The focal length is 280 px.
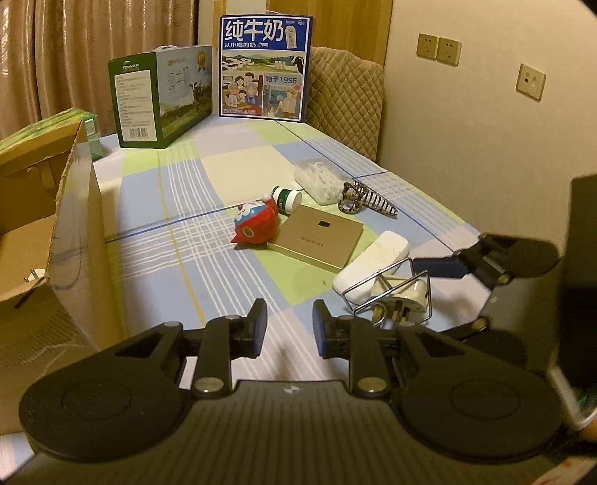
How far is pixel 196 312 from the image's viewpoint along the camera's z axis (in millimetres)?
230

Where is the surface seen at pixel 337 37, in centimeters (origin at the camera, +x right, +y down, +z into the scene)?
(14.6, -64.4, 72.6)

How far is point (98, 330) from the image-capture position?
13.2 centimetres

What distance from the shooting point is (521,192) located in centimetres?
61.0

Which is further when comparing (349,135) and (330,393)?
(349,135)

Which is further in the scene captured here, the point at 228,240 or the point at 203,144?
the point at 203,144

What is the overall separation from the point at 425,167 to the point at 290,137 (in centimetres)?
58.4

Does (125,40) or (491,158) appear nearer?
(491,158)

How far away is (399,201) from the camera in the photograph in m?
0.408

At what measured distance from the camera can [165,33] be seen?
3.432ft

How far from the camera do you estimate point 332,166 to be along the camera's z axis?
1.594 feet

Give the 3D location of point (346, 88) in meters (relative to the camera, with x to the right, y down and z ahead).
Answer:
(0.175, -0.476, 0.796)

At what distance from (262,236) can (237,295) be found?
73mm

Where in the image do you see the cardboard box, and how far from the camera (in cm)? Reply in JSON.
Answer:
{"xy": [74, 209], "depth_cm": 16.0}

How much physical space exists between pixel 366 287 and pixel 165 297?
0.618 ft

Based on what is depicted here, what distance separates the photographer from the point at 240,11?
2.270 feet

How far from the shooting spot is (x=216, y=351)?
0.250 ft

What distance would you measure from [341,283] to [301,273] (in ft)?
0.142
